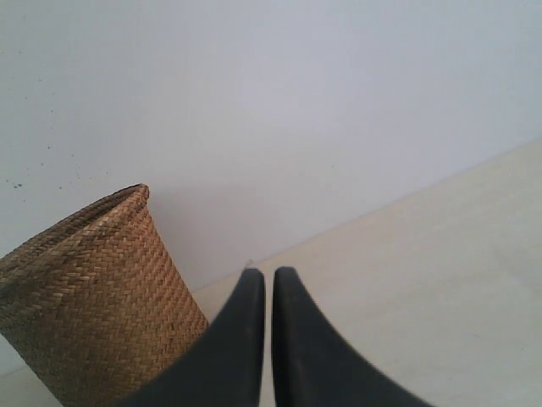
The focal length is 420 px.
Q: So how far away from us is the basket at (94,297) in this picture? Use metres. Answer in a sentence.
A: The basket at (94,297) has a depth from the camera of 0.476 m.
Q: Sideways, where's the basket at (94,297) compared to the fingertips? Use metres. Answer in a sentence.
A: Seen from the wrist camera, the basket at (94,297) is offset from the fingertips by 0.194 m left.
